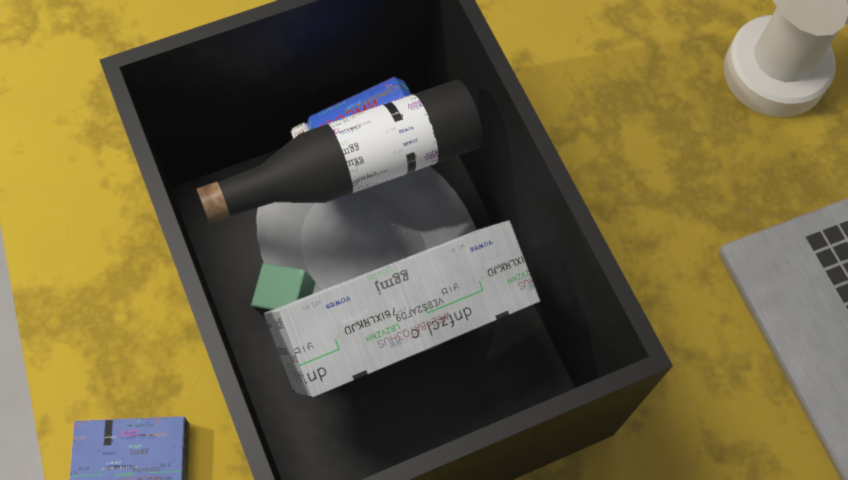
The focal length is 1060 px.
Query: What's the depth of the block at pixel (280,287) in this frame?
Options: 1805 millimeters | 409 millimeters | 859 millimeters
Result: 859 millimeters
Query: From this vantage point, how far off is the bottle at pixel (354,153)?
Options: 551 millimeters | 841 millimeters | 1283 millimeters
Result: 841 millimeters
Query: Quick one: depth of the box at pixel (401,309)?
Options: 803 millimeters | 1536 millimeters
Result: 803 millimeters
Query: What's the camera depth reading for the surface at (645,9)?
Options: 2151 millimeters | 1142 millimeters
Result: 1142 millimeters
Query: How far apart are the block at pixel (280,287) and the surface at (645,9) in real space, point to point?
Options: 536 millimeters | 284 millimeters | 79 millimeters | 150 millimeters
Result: 536 millimeters
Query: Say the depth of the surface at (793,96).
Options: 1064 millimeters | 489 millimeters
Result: 1064 millimeters
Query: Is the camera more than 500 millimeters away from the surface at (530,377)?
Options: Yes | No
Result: Yes
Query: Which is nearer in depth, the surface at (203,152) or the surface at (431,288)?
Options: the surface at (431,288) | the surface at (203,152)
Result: the surface at (431,288)
